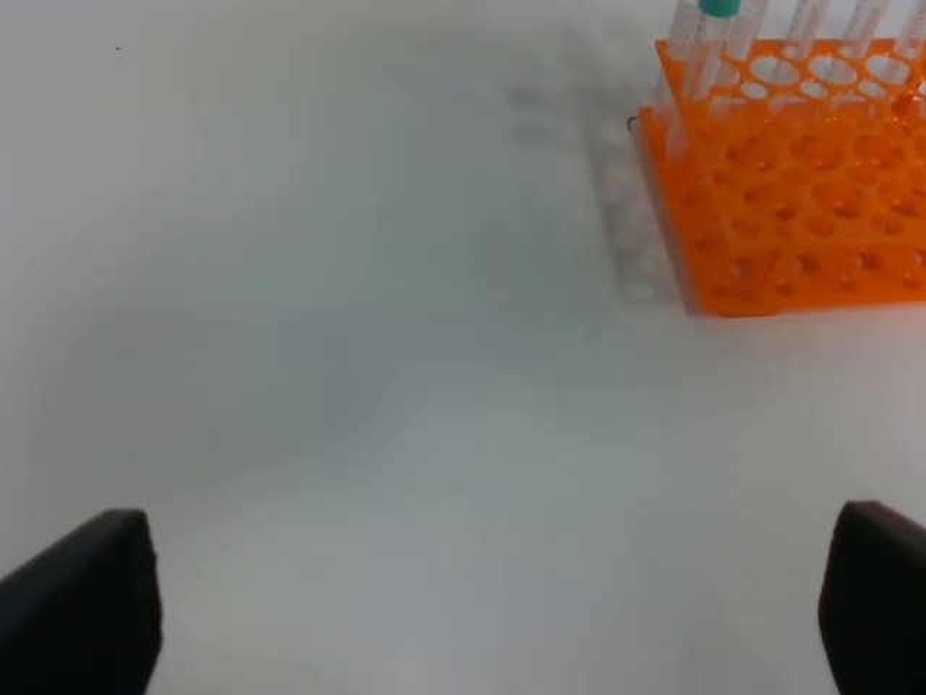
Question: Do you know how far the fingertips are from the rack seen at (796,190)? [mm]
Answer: 416 mm

